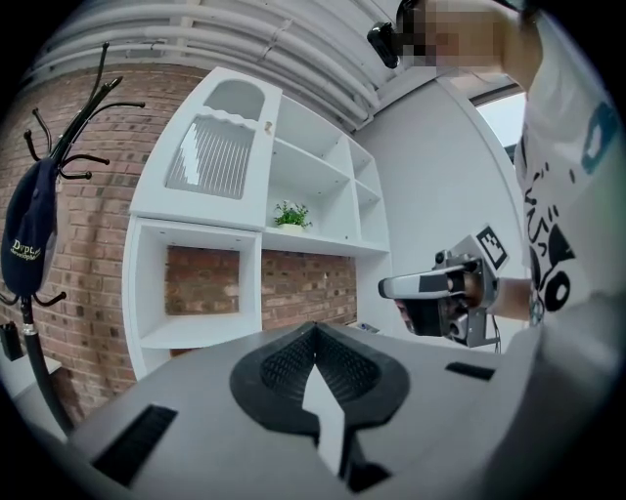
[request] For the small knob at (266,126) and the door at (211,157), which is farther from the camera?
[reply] The small knob is further.
